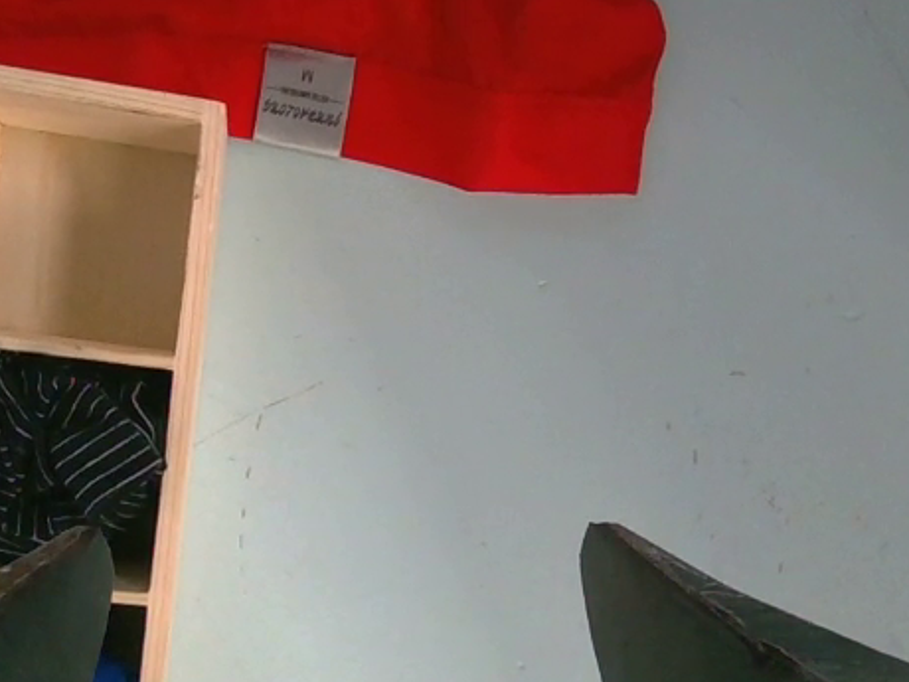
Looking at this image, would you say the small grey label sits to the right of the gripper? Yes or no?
No
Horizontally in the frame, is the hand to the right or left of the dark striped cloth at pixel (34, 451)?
Right
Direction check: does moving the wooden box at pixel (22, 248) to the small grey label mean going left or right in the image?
Right
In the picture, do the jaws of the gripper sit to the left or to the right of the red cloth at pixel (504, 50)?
Left
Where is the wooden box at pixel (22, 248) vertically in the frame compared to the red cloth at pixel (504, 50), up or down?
Down
